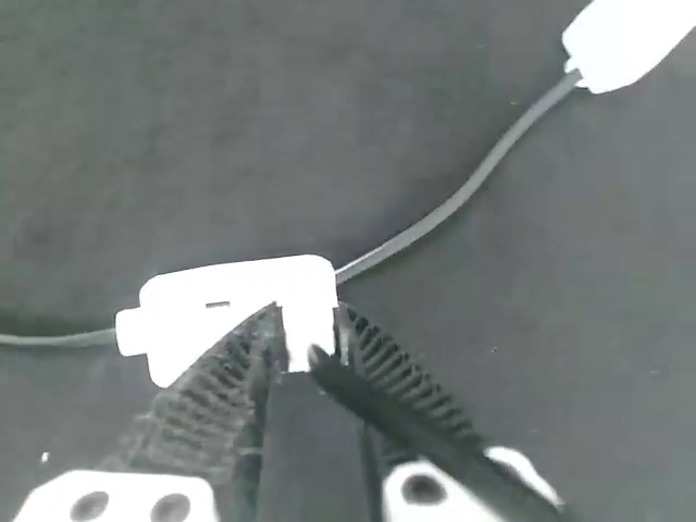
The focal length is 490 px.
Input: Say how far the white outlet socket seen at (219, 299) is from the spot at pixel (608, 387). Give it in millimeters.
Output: Roughly 165 millimeters in a straight line.
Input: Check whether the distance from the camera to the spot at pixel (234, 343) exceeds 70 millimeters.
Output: Yes
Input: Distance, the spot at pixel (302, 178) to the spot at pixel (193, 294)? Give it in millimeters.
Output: I get 49 millimeters.
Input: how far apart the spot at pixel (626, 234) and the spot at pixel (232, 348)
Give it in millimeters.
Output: About 169 millimeters, straight-line.
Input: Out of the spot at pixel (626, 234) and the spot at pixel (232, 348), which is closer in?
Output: The spot at pixel (232, 348) is closest.
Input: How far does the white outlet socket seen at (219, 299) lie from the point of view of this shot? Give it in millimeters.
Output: Roughly 129 millimeters.
